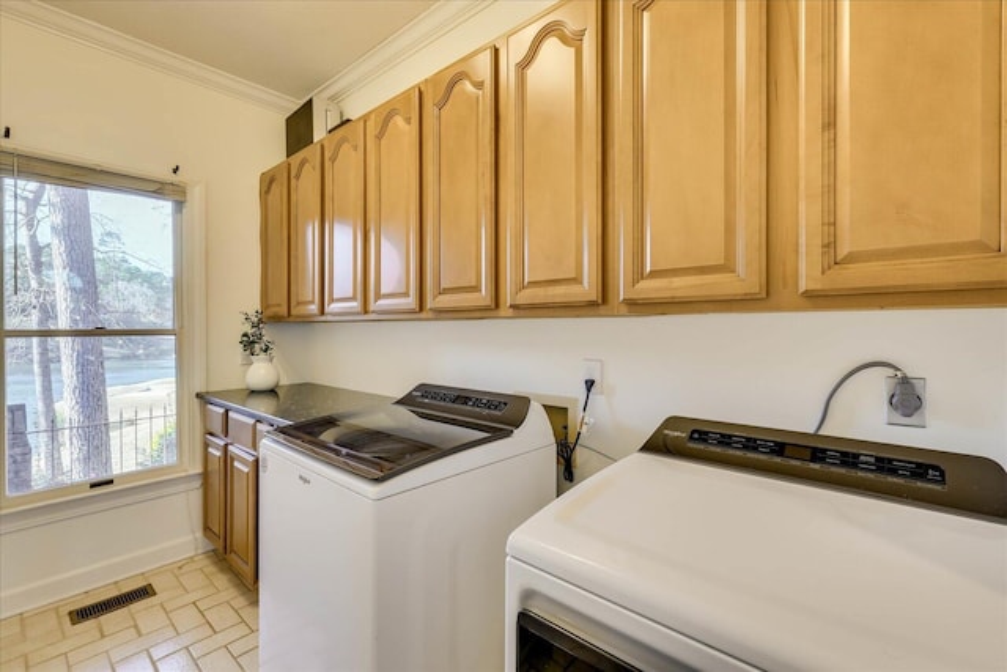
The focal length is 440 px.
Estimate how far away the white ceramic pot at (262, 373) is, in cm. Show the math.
Edge pixels: (261, 354), (261, 392)
True size ≈ 22.2 cm
Apparent size = 392 - 354 = 38 px
Depth = focal length · true size / apparent size = 440 · 22.2 / 38 = 257.1 cm
